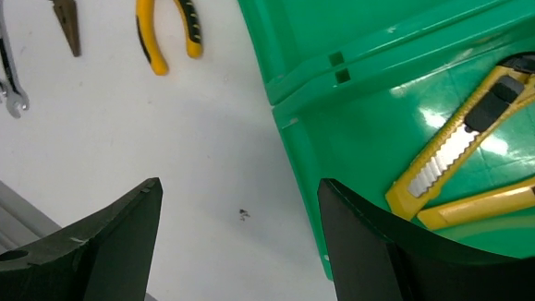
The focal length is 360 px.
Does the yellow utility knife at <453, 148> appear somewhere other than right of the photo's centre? No.
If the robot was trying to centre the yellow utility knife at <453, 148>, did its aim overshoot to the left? Yes.
